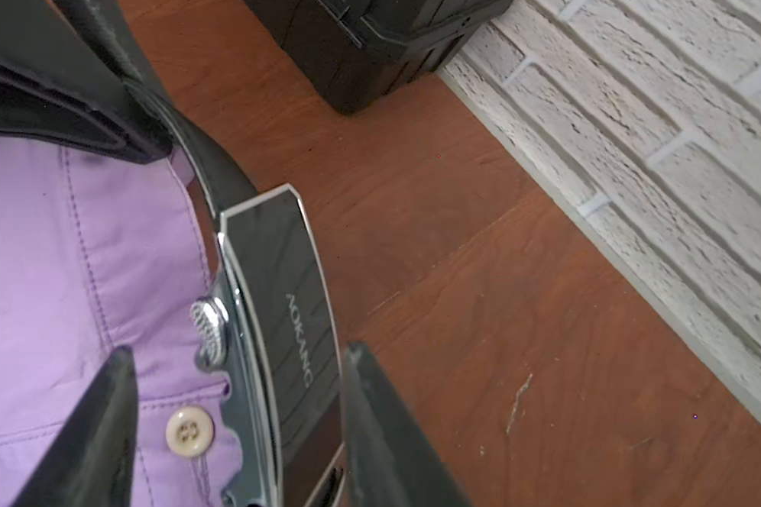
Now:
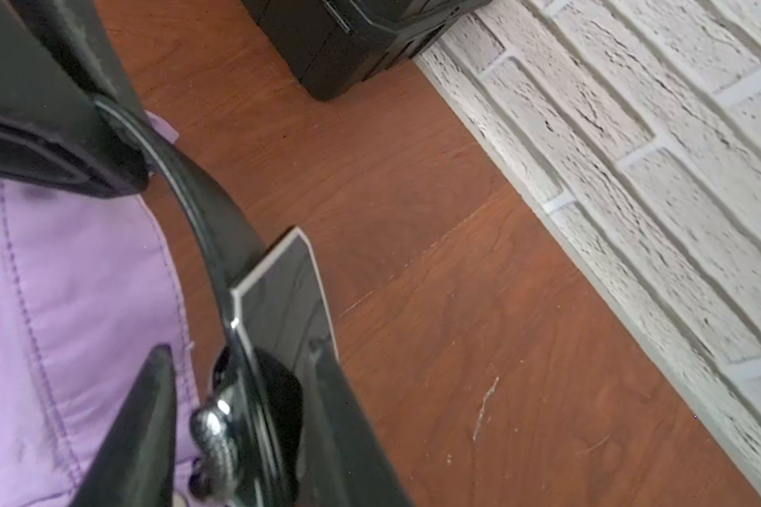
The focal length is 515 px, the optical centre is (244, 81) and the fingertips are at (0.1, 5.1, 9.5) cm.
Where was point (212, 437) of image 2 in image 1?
[207, 321]
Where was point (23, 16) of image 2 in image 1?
[71, 22]
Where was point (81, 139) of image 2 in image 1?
[114, 107]
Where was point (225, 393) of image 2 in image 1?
[216, 288]
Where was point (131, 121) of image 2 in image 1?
[152, 97]
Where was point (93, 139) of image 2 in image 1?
[124, 109]
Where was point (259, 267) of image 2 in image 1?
[247, 202]
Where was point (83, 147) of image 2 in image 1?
[116, 114]
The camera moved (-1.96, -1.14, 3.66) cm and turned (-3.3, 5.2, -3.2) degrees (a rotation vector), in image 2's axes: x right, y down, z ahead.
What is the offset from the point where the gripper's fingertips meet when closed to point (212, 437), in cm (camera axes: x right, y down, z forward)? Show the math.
In image 1: (207, 321)
Lens distortion: small
With the camera's turn undone = (207, 321) rotated by (3.3, -5.2, 3.2) degrees = (149, 285)
Shift in y = 285 - 437 = -152 px
Pixels from centre = 285 - 81 = 204 px
Depth = (focal length × move down - pixels from centre × move ahead) / shift = (515 × (-1.14) - 204 × 3.66) / (-152) = (-587.1 - 746.64) / (-152) = -1333.74 / (-152) = 8.8 cm
Right of the camera ≈ -0.5 cm
Down from the camera ≈ 5.7 cm
From the fingertips = (right, down, depth) - fingertips = (-0.5, 5.7, 8.8) - (0.1, 5.1, 9.5) = (-0.6, 0.6, -0.7) cm
If I closed now, would that point be between the fingertips? yes
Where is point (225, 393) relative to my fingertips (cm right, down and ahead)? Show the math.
In image 1: (216, 288)
Lens distortion: small
With the camera's turn undone = (216, 288) rotated by (3.3, -5.2, 3.2) degrees = (159, 253)
Shift in y = 253 - 393 = -140 px
Pixels from centre = 253 - 81 = 172 px
Depth = (focal length × move down - pixels from centre × move ahead) / shift = (515 × (-1.14) - 172 × 3.66) / (-140) = (-587.1 - 629.52) / (-140) = -1216.62 / (-140) = 8.7 cm
Right of the camera ≈ -0.3 cm
Down from the camera ≈ 4.9 cm
From the fingertips = (right, down, depth) - fingertips = (-0.3, 4.9, 8.7) - (0.1, 5.1, 9.5) = (-0.4, -0.2, -0.8) cm
If I closed now, would that point be between the fingertips? yes
